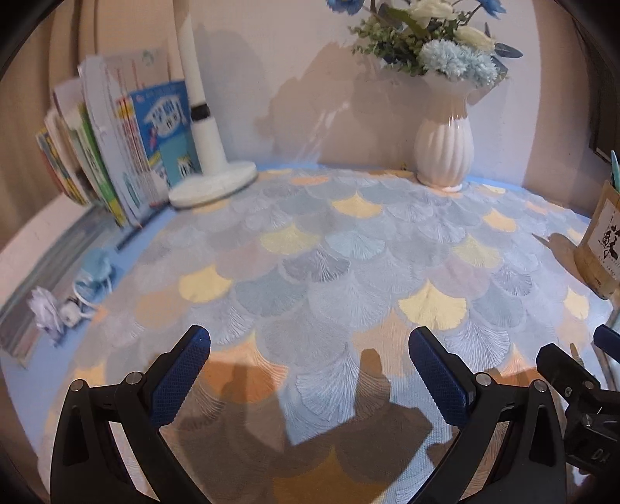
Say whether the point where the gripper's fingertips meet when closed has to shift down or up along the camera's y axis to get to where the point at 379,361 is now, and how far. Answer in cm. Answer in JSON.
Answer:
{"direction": "down", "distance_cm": 2.9}

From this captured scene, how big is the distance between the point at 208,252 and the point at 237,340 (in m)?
0.112

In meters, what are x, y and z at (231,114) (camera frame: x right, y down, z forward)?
(-0.139, -0.264, 0.362)

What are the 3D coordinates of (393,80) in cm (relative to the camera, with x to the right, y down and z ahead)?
(13.6, -28.2, 28.0)

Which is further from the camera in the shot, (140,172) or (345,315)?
(140,172)

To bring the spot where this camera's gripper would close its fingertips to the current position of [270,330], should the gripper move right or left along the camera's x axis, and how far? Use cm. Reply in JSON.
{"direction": "left", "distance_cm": 2.5}

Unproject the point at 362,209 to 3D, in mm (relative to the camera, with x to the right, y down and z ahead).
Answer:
(61, -55, 258)

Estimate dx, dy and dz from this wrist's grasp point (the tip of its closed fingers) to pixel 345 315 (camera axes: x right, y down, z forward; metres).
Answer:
(0.026, 0.004, 0.032)

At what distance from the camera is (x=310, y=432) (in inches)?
4.13

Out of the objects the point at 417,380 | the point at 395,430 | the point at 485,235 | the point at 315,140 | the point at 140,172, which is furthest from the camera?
the point at 315,140

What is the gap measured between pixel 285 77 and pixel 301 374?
41.0cm

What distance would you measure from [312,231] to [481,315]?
6.86 inches

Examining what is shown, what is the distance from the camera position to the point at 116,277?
21.9 cm

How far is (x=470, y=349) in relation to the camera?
0.127 m

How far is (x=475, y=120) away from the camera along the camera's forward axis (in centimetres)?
28.1

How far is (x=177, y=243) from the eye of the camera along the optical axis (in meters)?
0.246

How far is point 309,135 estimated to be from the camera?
37.4 cm

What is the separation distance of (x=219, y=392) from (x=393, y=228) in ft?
0.695

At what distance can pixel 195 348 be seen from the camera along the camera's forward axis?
92 millimetres

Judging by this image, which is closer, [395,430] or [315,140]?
[395,430]

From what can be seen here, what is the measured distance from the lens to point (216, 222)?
0.882 ft

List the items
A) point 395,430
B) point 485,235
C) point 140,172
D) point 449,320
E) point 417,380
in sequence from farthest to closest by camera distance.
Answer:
point 140,172 → point 485,235 → point 449,320 → point 417,380 → point 395,430

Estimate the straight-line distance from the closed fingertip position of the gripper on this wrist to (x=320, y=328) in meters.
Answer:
0.029

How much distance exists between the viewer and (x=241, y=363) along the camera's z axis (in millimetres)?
139

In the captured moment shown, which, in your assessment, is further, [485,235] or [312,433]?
[485,235]

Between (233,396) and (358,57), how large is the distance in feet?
1.445

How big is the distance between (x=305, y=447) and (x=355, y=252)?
16.0 cm
